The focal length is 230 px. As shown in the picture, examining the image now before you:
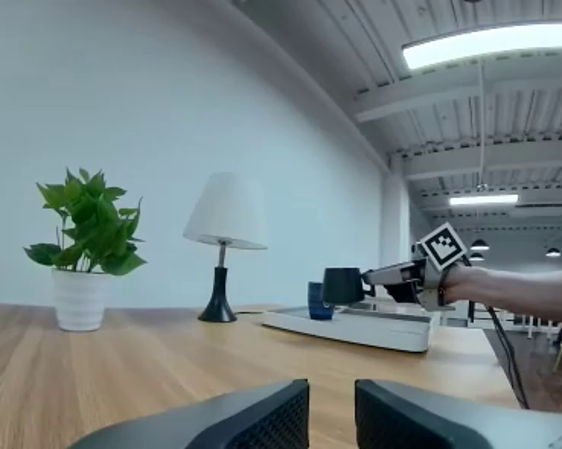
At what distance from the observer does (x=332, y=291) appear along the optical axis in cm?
37.1

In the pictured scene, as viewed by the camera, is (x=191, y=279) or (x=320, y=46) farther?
(x=320, y=46)

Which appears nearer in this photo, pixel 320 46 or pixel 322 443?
pixel 322 443

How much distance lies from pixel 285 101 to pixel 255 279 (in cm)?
118.9

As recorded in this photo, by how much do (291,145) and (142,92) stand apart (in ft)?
2.995

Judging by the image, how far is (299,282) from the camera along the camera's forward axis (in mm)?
1451

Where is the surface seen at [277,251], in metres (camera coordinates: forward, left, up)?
(1.358, 0.020, -0.161)

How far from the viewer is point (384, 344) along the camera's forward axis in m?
0.317

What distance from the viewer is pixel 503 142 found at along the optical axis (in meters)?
1.842

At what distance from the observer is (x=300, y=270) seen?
1487 millimetres

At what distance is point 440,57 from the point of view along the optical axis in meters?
1.162

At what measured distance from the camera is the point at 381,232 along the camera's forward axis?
8.541 feet

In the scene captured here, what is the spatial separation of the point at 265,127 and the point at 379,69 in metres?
1.224

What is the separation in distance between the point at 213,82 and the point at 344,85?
140.0cm

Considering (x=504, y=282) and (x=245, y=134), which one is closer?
(x=504, y=282)

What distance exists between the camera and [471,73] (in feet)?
4.162

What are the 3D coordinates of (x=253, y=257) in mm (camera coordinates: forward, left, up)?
(1217, 148, -176)

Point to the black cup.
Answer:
(343,286)
